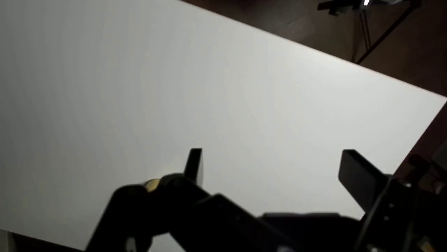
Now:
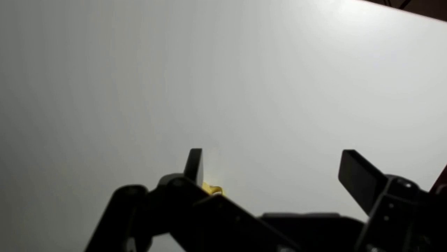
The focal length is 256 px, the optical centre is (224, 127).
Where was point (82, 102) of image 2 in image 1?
[68, 104]
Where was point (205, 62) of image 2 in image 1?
[174, 83]
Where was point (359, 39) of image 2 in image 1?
[304, 80]
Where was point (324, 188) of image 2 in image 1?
[271, 200]
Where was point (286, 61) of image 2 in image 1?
[243, 91]
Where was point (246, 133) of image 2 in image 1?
[206, 146]
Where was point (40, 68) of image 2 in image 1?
[35, 72]
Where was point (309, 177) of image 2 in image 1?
[259, 189]
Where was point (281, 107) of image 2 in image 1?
[237, 128]
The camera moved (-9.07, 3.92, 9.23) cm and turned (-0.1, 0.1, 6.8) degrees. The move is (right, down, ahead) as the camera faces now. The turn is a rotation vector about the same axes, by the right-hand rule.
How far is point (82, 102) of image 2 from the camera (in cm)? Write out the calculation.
In image 1: (68, 104)
Lens distortion: small
Without the rotation = (68, 104) rotated by (0.1, -0.1, -6.8) degrees = (66, 122)
Disparity in y = 122 - 102 = 20 px
Pixels from centre = 122 - 127 = -5 px
Depth = (focal length × move down - pixels from centre × move ahead) / disparity = (256 × 3.92 - (-5) × 9.23) / 20 = (1003.52 - (-46.15)) / 20 = 1049.67 / 20 = 52.5 cm
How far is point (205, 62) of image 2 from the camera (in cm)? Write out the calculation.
In image 1: (174, 83)
Lens distortion: small
Without the rotation = (174, 83) rotated by (0.1, -0.1, -6.8) degrees = (169, 89)
Disparity in x = 169 - 205 = -36 px
Pixels from centre = 169 - 224 = -55 px
Depth = (focal length × move right - pixels from centre × move ahead) / disparity = (256 × (-9.07) - (-55) × 9.23) / (-36) = (-2321.92 - (-507.65)) / (-36) = -1814.27 / (-36) = 50.4 cm
